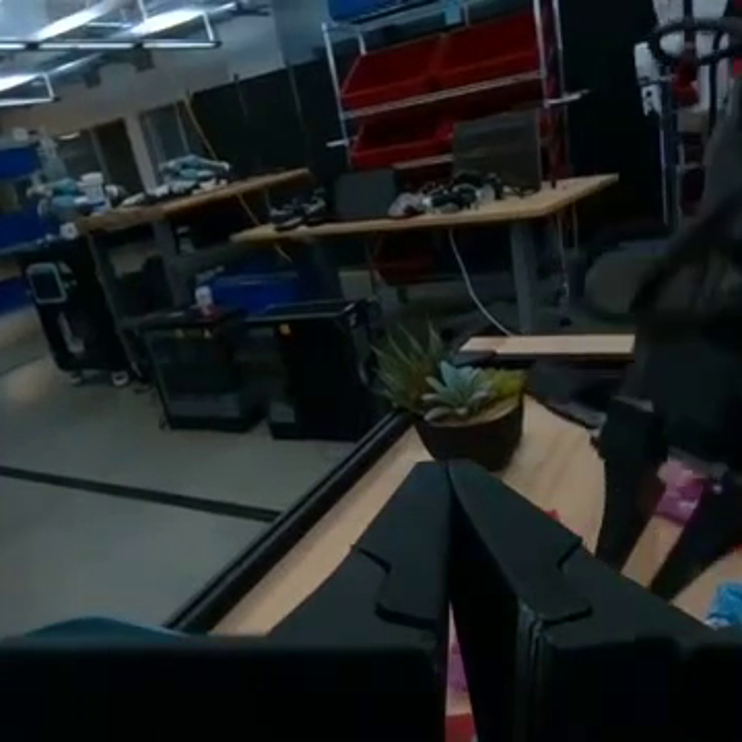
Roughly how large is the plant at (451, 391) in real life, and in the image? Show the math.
Real size ≈ 5.3 cm
Opposite edges: (429, 391), (493, 391)
Apparent size = 493 - 429 = 64 px
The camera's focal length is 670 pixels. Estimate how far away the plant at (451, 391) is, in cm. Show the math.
Depth = focal length · real size / apparent size = 670 · 5.3 / 64 = 55.5 cm
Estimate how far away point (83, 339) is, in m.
4.025
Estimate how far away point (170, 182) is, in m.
3.833
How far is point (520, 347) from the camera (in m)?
0.848
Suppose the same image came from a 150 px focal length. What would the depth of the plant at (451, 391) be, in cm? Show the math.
Depth = focal length · real size / apparent size = 150 · 5.3 / 64 = 12.4 cm
